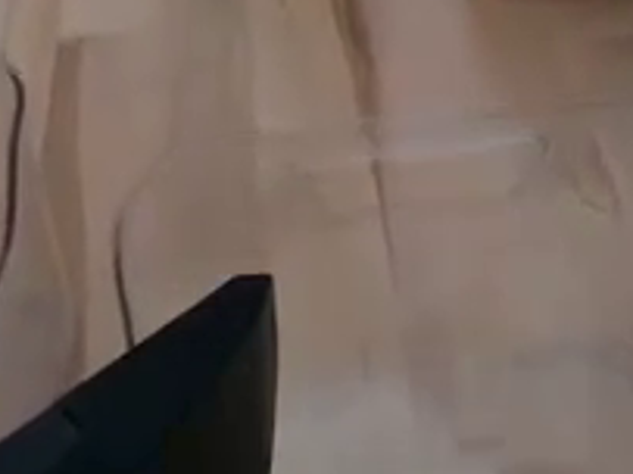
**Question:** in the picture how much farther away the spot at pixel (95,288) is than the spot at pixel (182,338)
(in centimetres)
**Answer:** 30.0 cm

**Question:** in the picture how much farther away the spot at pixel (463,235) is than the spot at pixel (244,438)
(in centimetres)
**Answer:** 29.6 cm

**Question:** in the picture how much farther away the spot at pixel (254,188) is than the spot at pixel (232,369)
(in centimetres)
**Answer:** 32.8 cm

